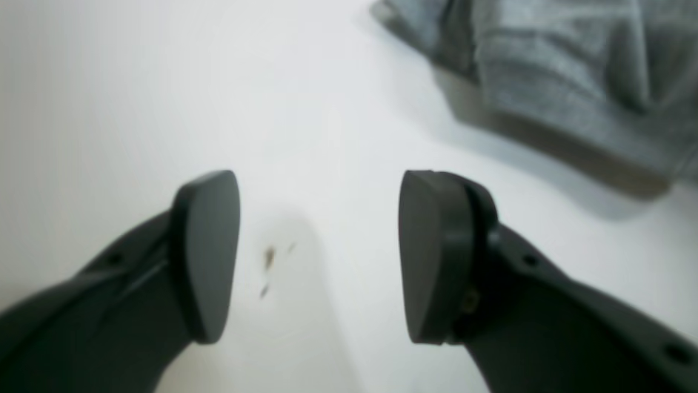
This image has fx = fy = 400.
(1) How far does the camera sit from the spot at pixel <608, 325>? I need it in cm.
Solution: 6.1
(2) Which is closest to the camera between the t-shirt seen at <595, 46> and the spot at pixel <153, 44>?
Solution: t-shirt seen at <595, 46>
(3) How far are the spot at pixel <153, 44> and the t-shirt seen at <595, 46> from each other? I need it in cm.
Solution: 25.1
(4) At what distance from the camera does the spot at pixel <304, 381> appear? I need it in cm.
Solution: 15.0
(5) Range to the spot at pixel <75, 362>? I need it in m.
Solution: 0.061
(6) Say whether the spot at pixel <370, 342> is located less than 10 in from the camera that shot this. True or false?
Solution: true
